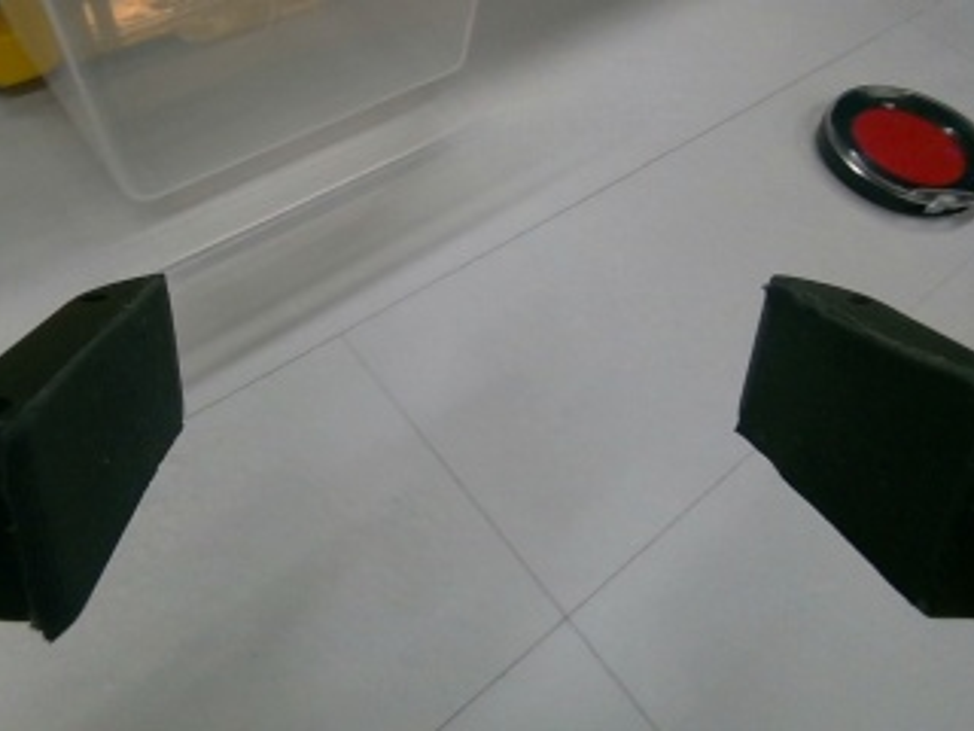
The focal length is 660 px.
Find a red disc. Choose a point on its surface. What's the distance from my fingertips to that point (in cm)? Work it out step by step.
Where the fingertips would meet: at (449, 337), depth ≈ 10.8 cm
Red disc: at (905, 144), depth ≈ 24.0 cm
Forward = object depth − fingertip depth = 24.0 − 10.8 = 13.2 cm
Right of the fingertips ≈ 17.3 cm
Down from the fingertips ≈ -7.6 cm
Distance = √(forward² + right² + down²) = √(13.2² + 17.3² + (-7.6)²) = 23.0 cm
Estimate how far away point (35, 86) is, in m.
0.222
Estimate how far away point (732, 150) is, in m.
0.241
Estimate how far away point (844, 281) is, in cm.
21.3
